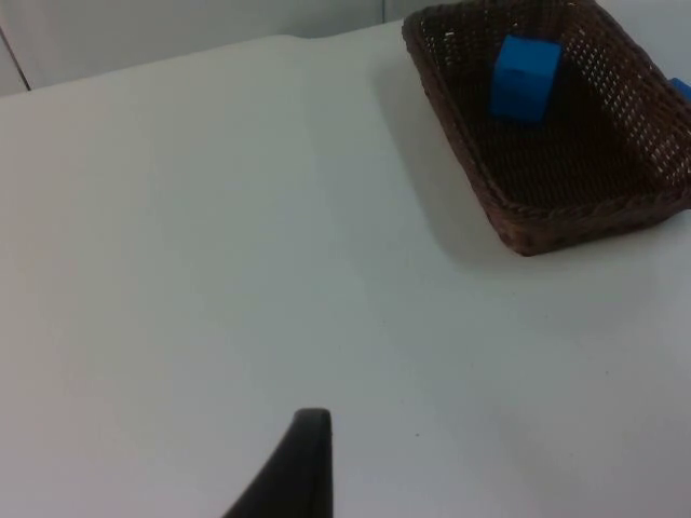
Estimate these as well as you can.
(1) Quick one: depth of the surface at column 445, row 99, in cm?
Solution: Approximately 54.0 cm.
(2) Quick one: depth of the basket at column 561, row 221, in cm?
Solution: Approximately 45.6 cm.
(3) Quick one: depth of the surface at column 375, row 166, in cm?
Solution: Approximately 59.6 cm.
